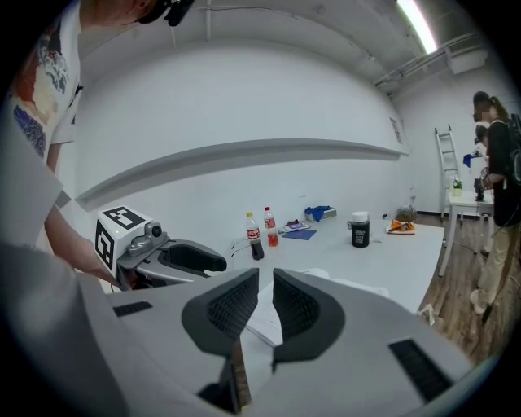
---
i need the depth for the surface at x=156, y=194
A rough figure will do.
About 88 cm.

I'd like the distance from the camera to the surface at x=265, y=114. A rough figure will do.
90 cm from the camera.

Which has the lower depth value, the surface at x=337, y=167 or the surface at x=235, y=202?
The nearer one is the surface at x=235, y=202.

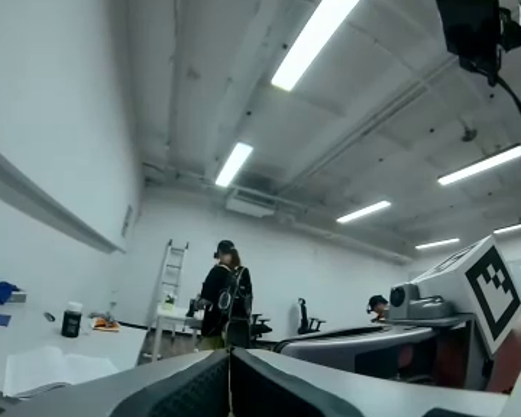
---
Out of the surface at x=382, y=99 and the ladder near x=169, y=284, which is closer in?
Going with the surface at x=382, y=99.

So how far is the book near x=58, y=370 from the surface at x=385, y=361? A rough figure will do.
Straight line: 76 cm.

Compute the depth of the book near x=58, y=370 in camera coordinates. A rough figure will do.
Approximately 35 cm.

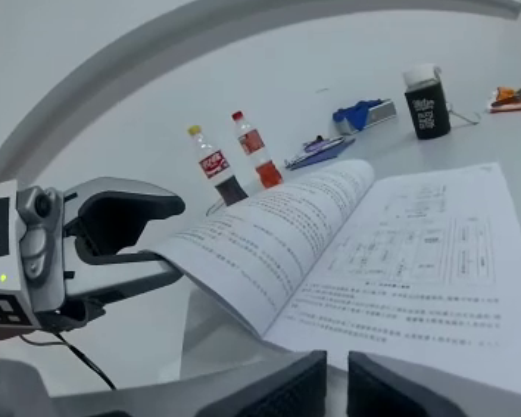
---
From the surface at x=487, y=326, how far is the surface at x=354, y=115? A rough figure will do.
Just about 102 cm.

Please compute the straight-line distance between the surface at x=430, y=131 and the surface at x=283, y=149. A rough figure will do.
That's roughly 73 cm.

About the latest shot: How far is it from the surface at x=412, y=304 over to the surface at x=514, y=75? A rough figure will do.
Around 281 cm, point to point.

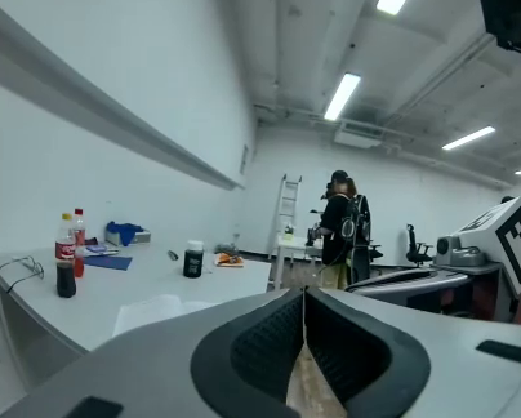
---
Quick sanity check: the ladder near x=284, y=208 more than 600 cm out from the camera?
No.

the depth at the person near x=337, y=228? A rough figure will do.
The person near x=337, y=228 sits about 162 cm away.

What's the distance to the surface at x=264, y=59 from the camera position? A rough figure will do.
It's 241 cm away.

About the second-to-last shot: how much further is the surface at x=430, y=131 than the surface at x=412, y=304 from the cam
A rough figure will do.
The surface at x=430, y=131 is 27 cm farther back.

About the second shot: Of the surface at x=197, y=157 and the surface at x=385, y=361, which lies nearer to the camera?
Pretty sure it's the surface at x=385, y=361.

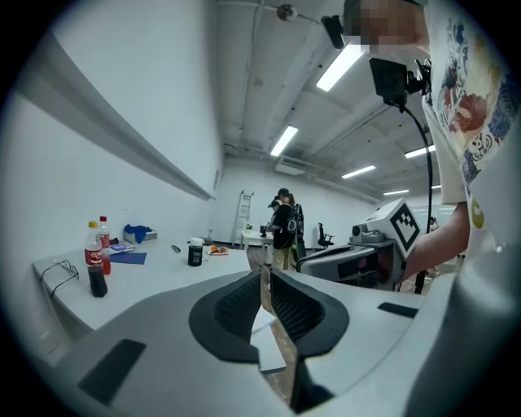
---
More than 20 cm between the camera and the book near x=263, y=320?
Yes.

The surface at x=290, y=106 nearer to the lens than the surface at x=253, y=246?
Yes.

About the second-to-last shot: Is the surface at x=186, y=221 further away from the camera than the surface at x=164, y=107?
Yes.

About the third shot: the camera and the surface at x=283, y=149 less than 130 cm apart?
Yes.

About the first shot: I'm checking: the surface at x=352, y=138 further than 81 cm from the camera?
Yes.

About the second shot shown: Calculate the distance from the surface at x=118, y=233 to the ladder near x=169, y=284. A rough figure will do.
About 149 cm, straight-line.

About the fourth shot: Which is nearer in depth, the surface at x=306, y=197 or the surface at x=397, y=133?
The surface at x=397, y=133, I think.

